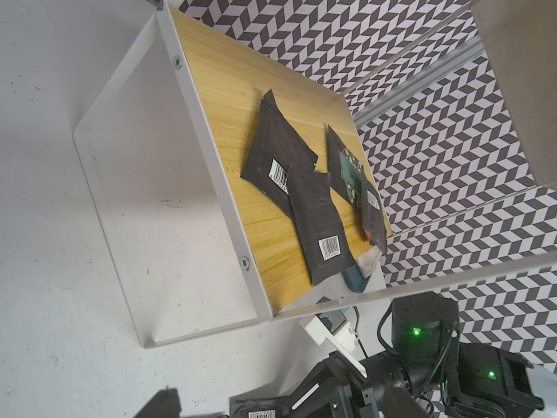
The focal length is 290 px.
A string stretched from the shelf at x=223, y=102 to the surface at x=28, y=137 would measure 19.2 cm.
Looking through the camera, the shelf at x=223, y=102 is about 20.8 cm away.
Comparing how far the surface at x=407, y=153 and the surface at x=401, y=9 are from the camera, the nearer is the surface at x=401, y=9.
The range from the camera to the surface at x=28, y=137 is 25.1 cm.
